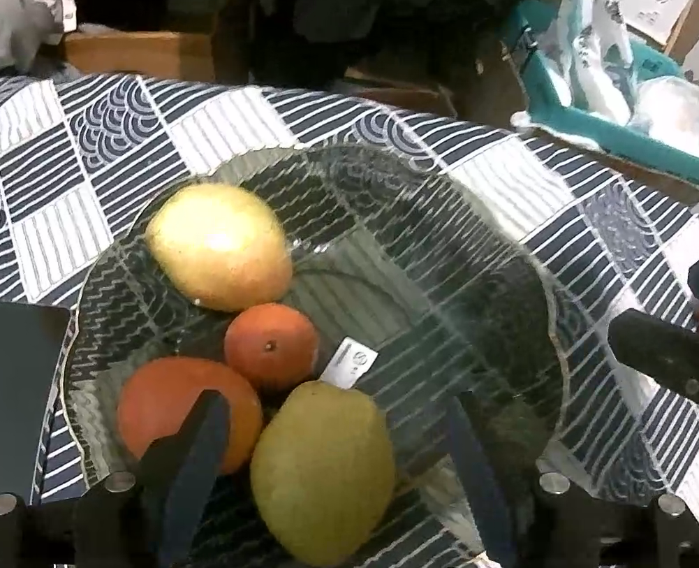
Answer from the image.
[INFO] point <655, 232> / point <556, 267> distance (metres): 0.14
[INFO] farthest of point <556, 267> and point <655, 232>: point <655, 232>
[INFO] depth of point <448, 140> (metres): 0.30
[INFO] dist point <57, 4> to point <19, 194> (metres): 0.59
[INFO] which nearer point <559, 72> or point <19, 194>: point <19, 194>
